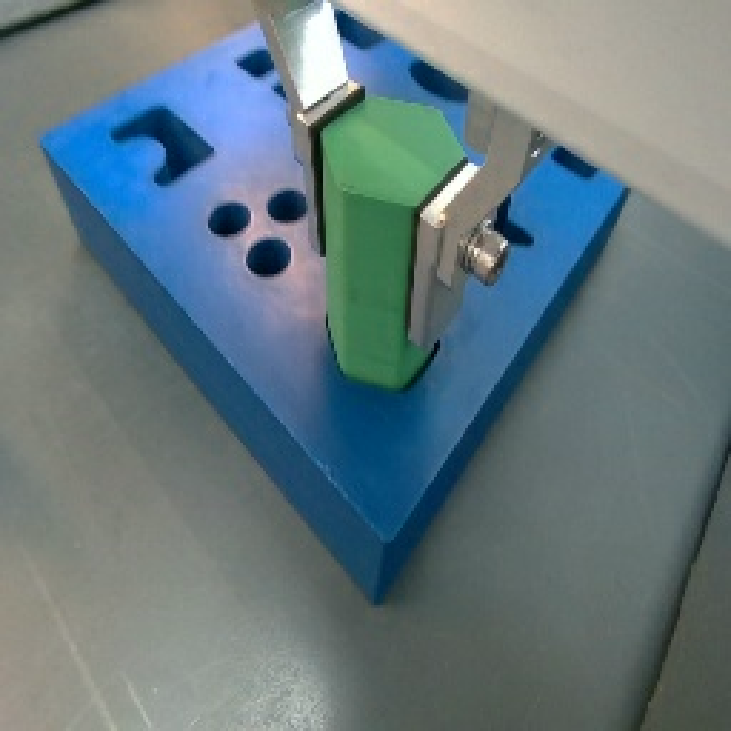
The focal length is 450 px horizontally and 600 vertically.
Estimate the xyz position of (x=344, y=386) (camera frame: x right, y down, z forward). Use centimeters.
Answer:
(-0.5, 0.6, 15.7)

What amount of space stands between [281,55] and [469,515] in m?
0.148

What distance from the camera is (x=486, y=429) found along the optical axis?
199 millimetres

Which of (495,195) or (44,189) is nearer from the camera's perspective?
(495,195)

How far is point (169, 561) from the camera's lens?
175mm

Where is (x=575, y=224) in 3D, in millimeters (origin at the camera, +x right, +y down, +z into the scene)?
(101, -49, 205)

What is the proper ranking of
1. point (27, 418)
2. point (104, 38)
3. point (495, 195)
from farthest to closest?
1. point (104, 38)
2. point (27, 418)
3. point (495, 195)

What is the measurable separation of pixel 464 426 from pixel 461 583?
55 millimetres

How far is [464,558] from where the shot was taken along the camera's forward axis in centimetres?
18.1

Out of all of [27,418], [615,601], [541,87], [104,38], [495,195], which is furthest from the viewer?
[104,38]

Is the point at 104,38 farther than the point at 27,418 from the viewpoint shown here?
Yes

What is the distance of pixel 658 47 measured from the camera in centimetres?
5.9

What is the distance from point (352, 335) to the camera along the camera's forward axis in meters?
0.144

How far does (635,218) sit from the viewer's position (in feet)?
0.948

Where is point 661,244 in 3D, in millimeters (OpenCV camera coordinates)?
(192, -57, 278)

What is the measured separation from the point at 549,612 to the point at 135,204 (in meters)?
0.217

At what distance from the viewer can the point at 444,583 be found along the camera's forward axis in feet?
0.576

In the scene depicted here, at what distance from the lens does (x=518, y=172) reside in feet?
0.322

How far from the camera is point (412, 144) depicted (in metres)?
0.125

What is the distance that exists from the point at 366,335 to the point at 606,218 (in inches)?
5.78

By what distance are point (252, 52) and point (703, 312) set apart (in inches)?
11.35

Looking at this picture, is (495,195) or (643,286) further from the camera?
(643,286)

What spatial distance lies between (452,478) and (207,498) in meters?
0.102
